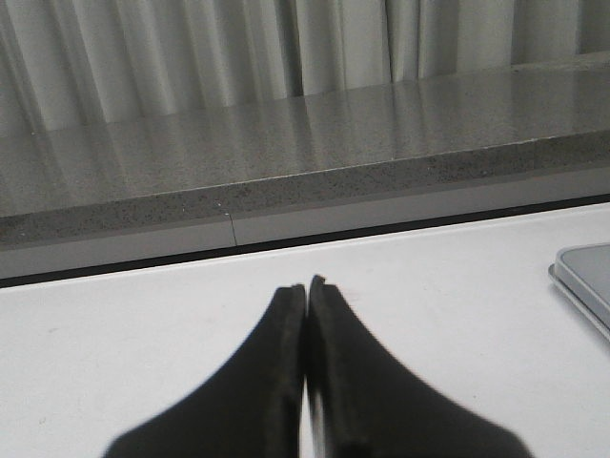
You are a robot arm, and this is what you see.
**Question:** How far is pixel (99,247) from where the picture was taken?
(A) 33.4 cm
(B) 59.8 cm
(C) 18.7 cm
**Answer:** B

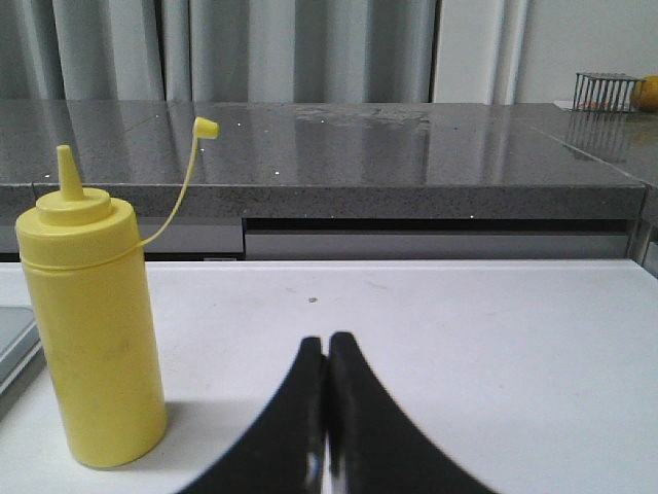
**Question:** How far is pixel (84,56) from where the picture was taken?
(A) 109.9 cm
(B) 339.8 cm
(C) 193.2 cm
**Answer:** A

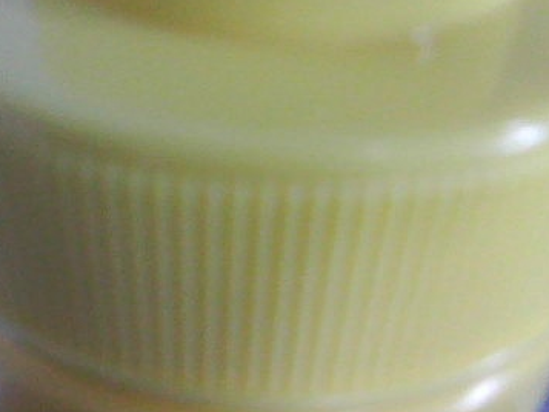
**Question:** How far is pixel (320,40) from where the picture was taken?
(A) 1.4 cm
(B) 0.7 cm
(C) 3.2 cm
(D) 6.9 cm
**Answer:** D

